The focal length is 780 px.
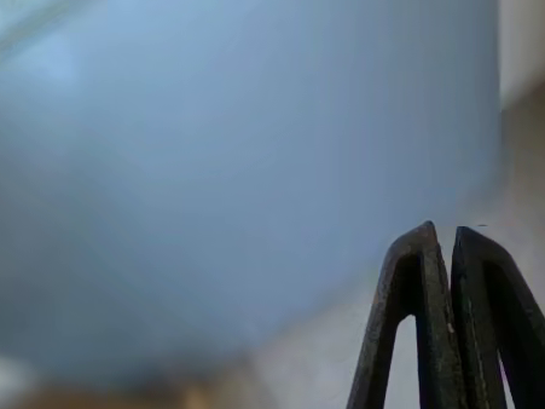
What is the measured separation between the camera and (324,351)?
1.137 m

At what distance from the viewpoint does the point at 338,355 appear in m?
1.123

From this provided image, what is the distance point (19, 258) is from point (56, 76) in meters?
0.199

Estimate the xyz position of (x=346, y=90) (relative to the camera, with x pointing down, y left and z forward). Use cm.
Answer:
(-10.4, -6.9, 72.1)

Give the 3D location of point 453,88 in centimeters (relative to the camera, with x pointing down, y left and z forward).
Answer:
(-12.2, -19.3, 81.7)

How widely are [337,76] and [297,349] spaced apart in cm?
55.9

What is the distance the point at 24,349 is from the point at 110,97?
1.137ft

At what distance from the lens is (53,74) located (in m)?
0.545

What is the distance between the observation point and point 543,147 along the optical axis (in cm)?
115.4

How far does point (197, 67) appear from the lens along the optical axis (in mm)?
604

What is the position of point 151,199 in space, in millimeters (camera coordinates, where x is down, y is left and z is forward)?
(-3, 104, 707)

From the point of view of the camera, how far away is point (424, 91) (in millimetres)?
793

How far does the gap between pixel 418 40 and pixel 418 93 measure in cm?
8.1

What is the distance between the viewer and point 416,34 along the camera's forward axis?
705 mm

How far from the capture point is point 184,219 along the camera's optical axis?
2.490 ft

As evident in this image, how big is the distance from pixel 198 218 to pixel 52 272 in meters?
0.142

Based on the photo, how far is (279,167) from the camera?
77.0 cm

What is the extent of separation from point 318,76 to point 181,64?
0.138 meters

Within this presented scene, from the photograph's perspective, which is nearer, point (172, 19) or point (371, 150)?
point (172, 19)
